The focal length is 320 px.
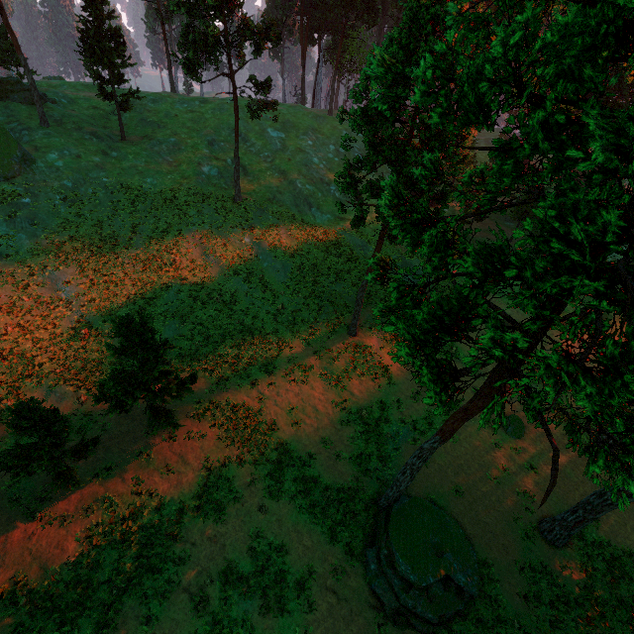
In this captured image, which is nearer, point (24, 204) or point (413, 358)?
point (413, 358)

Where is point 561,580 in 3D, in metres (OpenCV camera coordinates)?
(12.85, 13.85, 16.69)

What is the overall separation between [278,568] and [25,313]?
79.8 feet

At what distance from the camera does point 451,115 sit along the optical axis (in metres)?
5.81

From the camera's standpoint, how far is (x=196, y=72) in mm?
28688

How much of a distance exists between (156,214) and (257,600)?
106 feet

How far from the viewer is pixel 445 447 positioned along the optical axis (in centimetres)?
2189

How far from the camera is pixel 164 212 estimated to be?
3250 centimetres

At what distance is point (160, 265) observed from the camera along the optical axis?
28.8 metres

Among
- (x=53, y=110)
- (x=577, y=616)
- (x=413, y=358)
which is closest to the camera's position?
(x=413, y=358)

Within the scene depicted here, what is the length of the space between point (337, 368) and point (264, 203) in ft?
73.9

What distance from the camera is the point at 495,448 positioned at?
22141 mm

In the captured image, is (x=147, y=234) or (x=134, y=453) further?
(x=147, y=234)

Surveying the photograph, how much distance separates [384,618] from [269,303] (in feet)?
73.8

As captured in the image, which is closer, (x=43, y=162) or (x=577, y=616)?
(x=577, y=616)

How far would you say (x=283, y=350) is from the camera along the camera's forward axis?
86.8 feet

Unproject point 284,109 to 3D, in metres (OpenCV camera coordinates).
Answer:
(-5.24, -33.80, 51.62)

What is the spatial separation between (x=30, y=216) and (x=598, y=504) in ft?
144

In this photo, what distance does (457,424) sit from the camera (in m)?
13.0

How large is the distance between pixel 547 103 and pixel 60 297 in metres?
30.9

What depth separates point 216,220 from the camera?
33.8m

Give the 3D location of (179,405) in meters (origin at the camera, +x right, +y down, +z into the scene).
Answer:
(-9.36, 6.05, 21.62)

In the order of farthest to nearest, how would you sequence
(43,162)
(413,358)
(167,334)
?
(43,162) > (167,334) > (413,358)
